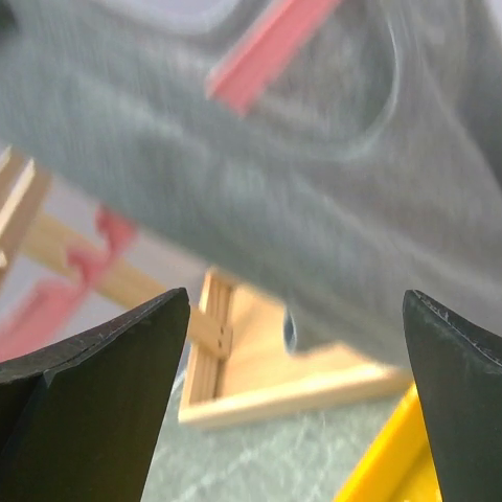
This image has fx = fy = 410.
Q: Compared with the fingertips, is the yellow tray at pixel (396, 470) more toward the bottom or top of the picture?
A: bottom
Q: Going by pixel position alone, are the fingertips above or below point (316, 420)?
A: above
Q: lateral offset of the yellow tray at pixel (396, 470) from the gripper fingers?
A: 3.4 in to the right
